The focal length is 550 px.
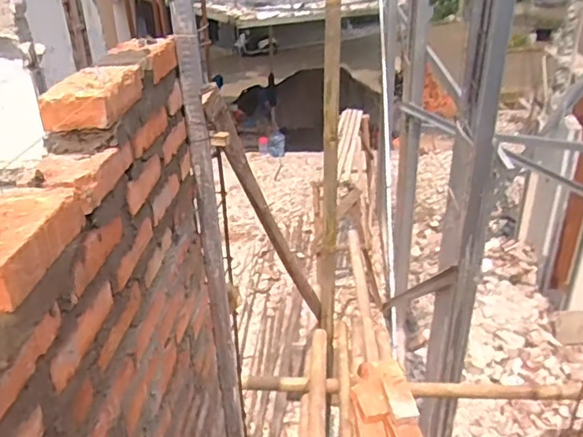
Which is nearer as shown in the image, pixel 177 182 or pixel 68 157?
pixel 68 157

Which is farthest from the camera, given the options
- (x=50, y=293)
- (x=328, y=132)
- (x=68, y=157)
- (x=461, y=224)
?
(x=461, y=224)

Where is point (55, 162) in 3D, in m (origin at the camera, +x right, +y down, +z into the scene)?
(-0.273, -0.065, 0.641)

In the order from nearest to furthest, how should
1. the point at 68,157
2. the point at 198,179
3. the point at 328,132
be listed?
1. the point at 68,157
2. the point at 198,179
3. the point at 328,132

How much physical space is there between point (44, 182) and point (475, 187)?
6.362ft

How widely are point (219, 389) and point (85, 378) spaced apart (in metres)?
0.70

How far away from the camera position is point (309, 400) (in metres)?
1.90

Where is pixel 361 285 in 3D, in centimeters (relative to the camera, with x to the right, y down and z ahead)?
(29.2, 28.1, 232.0)

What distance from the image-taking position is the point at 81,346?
0.58 meters

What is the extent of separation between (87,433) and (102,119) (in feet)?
1.16

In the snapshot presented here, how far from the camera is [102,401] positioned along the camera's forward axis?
0.64 metres

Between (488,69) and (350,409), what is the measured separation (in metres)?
1.24

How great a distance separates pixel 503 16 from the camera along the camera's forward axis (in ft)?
5.98

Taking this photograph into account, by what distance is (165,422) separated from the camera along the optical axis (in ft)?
2.83

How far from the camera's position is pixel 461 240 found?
7.713ft

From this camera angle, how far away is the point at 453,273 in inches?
94.85

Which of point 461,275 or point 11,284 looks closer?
point 11,284

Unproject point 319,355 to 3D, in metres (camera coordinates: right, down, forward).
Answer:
(0.102, 0.497, 2.009)

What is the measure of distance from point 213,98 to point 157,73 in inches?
6.19

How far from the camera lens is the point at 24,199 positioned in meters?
0.54

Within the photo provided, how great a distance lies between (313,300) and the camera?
2043 mm

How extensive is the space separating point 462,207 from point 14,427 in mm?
2097
